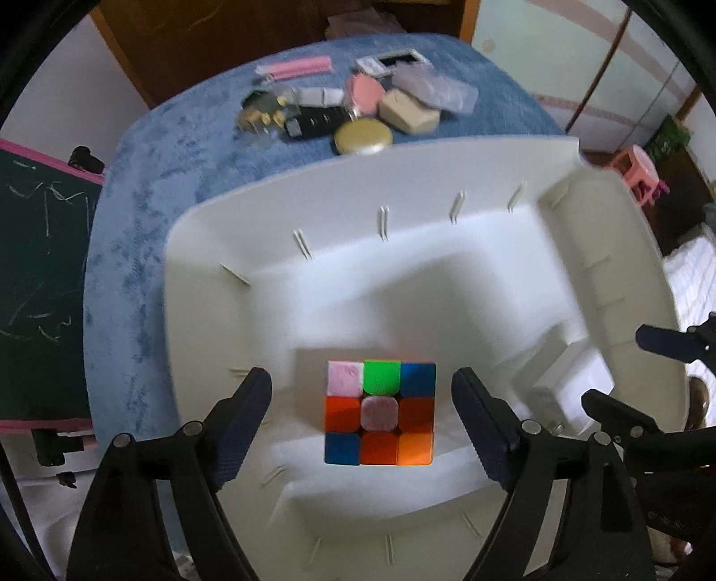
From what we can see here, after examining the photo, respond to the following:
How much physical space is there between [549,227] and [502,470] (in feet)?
0.731

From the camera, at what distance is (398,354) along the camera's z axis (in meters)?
0.181

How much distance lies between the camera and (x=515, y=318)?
0.601ft

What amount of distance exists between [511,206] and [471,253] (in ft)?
0.206

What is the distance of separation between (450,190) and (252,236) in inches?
5.22

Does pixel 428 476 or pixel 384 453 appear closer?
pixel 384 453

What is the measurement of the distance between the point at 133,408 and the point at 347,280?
0.232m

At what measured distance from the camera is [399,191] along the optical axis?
0.520 ft

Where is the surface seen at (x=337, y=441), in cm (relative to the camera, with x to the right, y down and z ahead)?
(-1.0, 6.9, 12.0)

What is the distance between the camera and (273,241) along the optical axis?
0.172 m

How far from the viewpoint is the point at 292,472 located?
0.531ft

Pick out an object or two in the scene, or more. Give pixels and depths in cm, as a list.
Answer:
- blue-covered table (148, 188): 23.9 cm
- large white bin (206, 250): 14.5 cm
- multicoloured puzzle cube (381, 414): 12.3 cm
- gold round tin (361, 137): 21.6 cm
- pink strip (298, 68): 26.0 cm
- pink case (365, 94): 22.2 cm

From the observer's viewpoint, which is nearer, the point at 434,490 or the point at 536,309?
the point at 434,490

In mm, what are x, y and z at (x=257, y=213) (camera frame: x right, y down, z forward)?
(-56, -48, 141)

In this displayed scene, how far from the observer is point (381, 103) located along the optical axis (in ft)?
0.731

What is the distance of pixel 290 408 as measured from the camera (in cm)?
17.5

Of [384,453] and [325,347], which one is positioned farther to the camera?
[325,347]

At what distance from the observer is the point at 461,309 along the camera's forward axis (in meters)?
0.187
